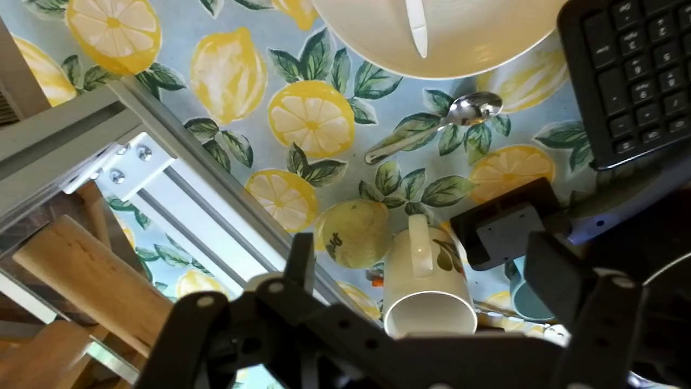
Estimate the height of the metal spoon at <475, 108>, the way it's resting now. Its top is 2.4 centimetres up.
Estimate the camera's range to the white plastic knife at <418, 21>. 29.9 centimetres or so.
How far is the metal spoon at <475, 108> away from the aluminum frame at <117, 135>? That's roughly 28.4 centimetres.
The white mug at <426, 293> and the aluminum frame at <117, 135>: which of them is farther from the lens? The white mug is further away.
